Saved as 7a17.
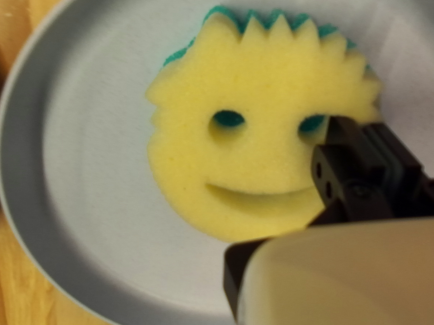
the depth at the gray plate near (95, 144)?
19.5 centimeters
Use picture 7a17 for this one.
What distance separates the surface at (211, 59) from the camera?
13.7 centimeters
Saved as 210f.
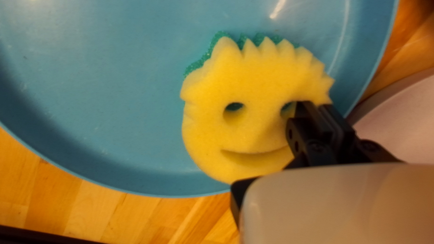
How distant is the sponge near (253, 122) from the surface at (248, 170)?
3.6 centimeters
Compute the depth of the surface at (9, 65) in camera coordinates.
15.0 centimeters
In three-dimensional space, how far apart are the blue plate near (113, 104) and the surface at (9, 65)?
6.4 centimeters
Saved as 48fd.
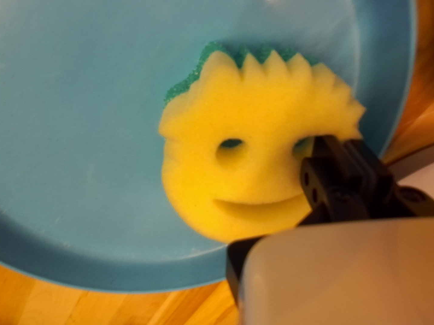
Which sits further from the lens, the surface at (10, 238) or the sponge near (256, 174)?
the surface at (10, 238)
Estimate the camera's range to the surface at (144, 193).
20.1 centimeters
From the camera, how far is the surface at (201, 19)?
14.7 centimeters
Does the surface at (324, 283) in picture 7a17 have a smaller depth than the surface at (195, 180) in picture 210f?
yep
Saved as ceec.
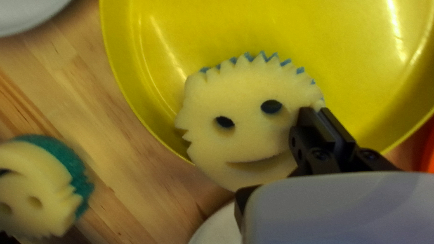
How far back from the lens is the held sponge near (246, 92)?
15.1 centimeters
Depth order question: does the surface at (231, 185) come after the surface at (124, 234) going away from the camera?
nope
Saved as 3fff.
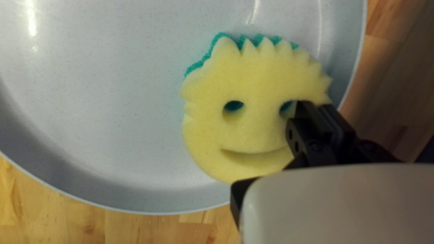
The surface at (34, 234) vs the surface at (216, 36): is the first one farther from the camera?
yep
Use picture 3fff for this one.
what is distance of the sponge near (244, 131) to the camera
15.3 centimeters
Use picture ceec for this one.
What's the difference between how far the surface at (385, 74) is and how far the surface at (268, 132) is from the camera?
2.5 centimeters
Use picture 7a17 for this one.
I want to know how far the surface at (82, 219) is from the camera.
22.1 centimeters
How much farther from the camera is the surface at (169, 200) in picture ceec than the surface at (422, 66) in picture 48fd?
6.1 centimeters
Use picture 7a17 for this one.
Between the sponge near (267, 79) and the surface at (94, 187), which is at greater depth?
the surface at (94, 187)
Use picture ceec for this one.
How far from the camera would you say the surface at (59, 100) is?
22.5 centimeters
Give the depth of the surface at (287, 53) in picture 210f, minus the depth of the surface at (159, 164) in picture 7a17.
-2.4 centimeters
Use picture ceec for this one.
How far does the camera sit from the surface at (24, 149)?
21.0 centimeters
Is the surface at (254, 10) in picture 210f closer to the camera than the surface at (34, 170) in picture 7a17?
yep
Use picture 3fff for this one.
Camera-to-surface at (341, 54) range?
16.2 centimeters
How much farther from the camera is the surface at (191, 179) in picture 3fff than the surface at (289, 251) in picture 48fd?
13.9 centimeters
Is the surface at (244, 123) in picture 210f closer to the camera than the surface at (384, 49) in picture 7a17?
yep
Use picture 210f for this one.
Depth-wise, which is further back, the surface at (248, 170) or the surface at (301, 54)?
the surface at (248, 170)
